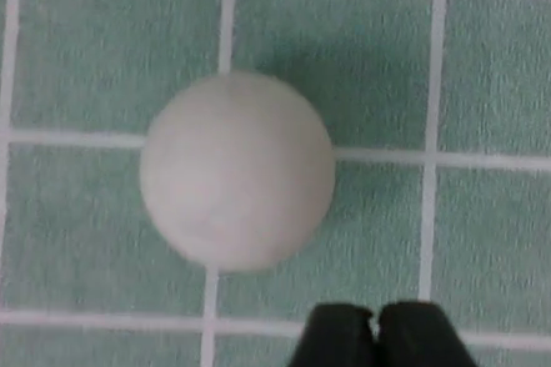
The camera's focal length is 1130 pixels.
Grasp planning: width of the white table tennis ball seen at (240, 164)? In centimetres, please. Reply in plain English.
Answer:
Side to side, the width of the white table tennis ball seen at (240, 164) is about 3.8 cm.
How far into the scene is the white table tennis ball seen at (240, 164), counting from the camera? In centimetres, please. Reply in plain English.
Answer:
Measured from the camera, the white table tennis ball seen at (240, 164) is 21.6 cm away.
